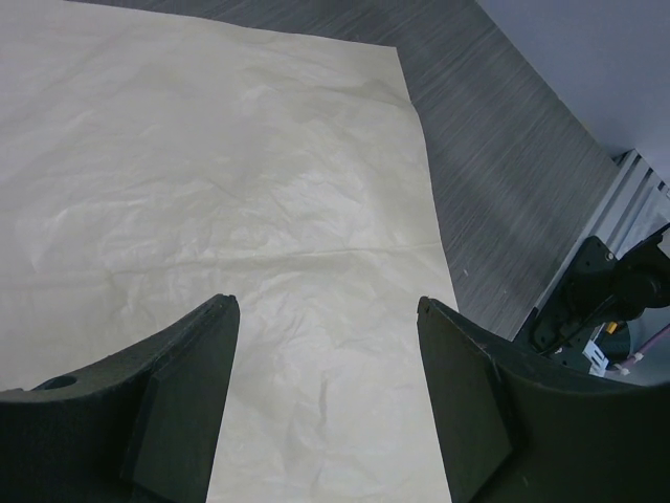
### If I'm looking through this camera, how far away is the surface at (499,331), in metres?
Estimated at 0.477 metres.

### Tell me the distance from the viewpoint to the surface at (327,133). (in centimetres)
45.7 centimetres from the camera.

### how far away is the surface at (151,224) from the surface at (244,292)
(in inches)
I get 4.1 inches.

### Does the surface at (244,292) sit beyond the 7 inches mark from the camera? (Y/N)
Y

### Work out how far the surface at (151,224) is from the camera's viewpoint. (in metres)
About 0.369 metres from the camera.

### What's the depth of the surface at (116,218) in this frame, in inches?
Maybe 14.2 inches.

